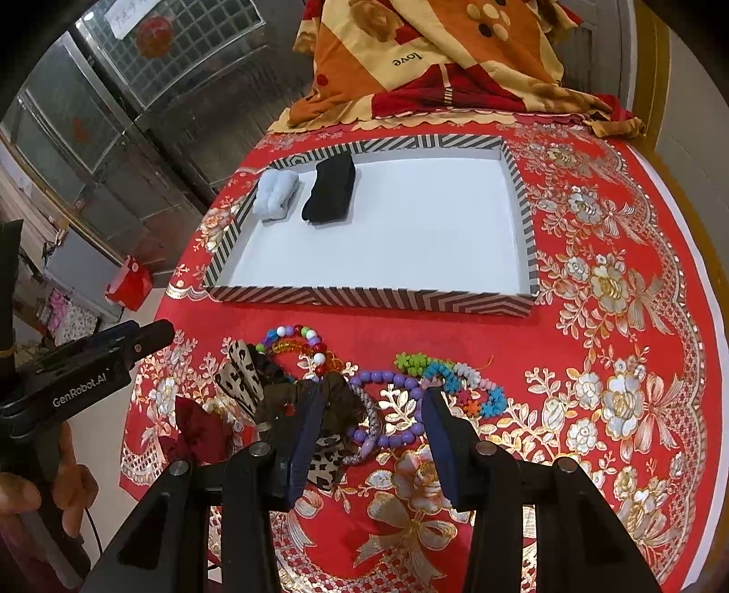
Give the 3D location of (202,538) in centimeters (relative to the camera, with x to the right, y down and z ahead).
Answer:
(-4.5, 5.8, 4.9)

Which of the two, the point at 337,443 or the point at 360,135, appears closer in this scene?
the point at 337,443

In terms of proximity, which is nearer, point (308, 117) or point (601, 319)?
point (601, 319)

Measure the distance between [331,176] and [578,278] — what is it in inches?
11.34

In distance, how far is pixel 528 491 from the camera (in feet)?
0.20

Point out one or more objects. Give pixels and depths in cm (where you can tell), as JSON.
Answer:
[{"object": "white fluffy roll", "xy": [277, 193], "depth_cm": 31.6}, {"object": "striped tray", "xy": [365, 298], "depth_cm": 22.3}, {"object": "orange patterned blanket", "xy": [433, 59]}, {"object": "purple bead bracelet", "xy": [392, 408]}, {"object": "green-blue bracelet", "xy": [456, 379]}, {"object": "black roll", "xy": [331, 188], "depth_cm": 29.1}]

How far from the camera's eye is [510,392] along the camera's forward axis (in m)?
0.18

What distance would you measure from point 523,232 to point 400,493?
0.24 m

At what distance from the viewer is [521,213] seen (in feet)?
0.72

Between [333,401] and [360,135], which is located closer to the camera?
[333,401]

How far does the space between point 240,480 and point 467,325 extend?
196 millimetres

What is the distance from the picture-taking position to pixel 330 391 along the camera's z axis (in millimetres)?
192

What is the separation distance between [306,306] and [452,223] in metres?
0.17

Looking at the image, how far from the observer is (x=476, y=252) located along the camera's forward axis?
0.783ft

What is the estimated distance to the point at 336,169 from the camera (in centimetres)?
30.1

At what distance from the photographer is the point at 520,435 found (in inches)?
6.66

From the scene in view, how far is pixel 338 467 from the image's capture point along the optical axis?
0.603ft

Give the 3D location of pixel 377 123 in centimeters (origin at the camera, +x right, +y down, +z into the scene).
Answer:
(1.6, -34.5, 39.5)
